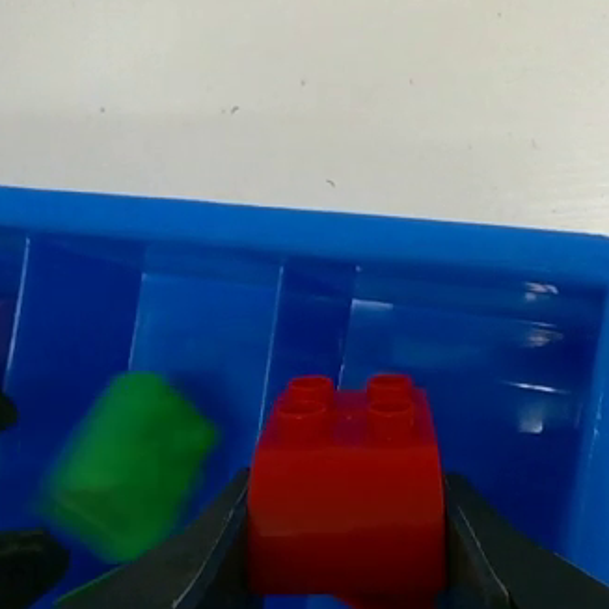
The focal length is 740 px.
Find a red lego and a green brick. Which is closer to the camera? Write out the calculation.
Red lego: at (345, 481), depth ≈ 12.1 cm
Green brick: at (121, 481), depth ≈ 21.3 cm
Comparison: 12.1 < 21.3
Answer: red lego
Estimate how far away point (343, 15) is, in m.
0.257
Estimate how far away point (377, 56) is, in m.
0.253
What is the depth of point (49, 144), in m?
0.292
